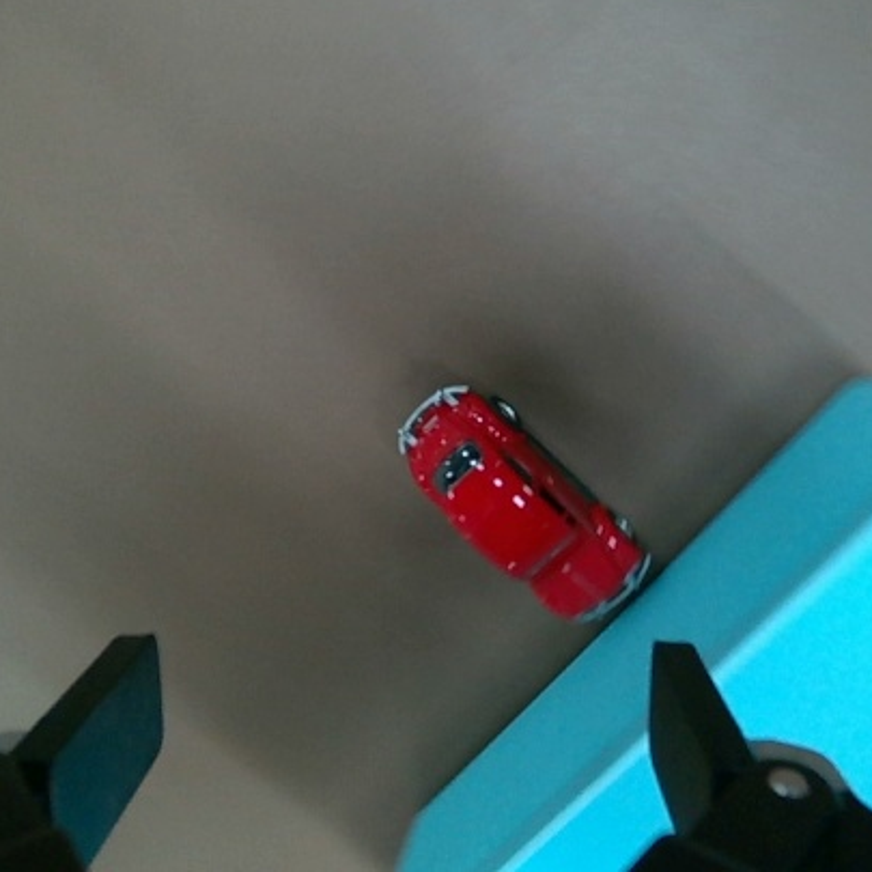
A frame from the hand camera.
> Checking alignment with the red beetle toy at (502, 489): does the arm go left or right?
Right for the red beetle toy at (502, 489).
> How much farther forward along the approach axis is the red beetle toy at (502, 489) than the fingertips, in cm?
Looks like 14.6 centimetres.
